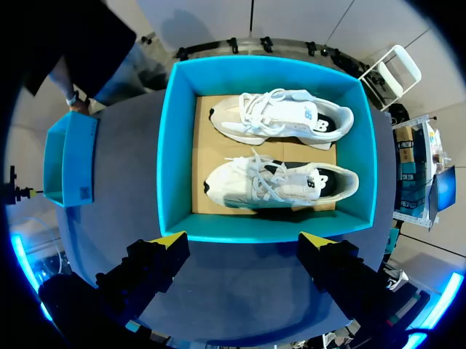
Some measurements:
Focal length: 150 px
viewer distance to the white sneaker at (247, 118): 25.3 cm
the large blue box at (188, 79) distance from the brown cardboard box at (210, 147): 16.2 cm
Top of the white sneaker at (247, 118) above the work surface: 12.1 cm
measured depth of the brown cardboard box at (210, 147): 33.3 cm
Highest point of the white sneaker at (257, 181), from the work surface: 11.6 cm
